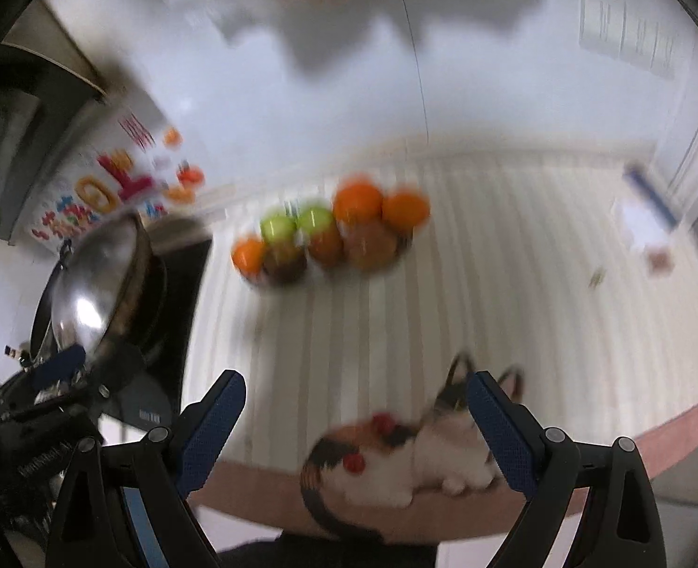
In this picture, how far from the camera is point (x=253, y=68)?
Approx. 30.5 cm
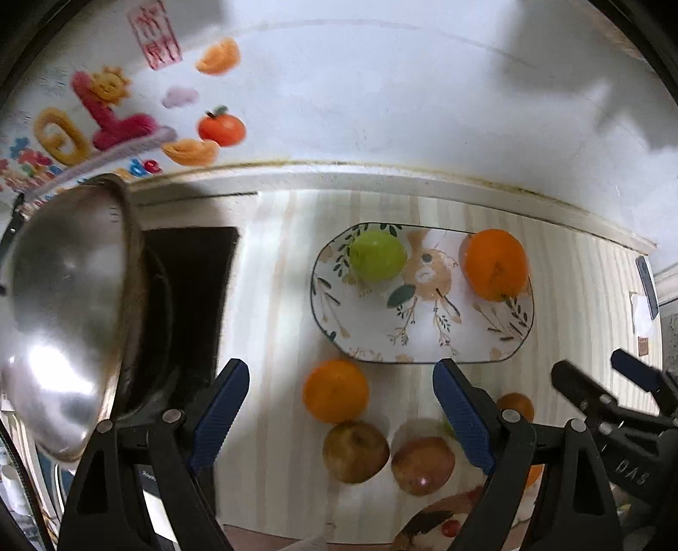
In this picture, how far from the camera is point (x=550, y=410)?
Approx. 25.1 cm
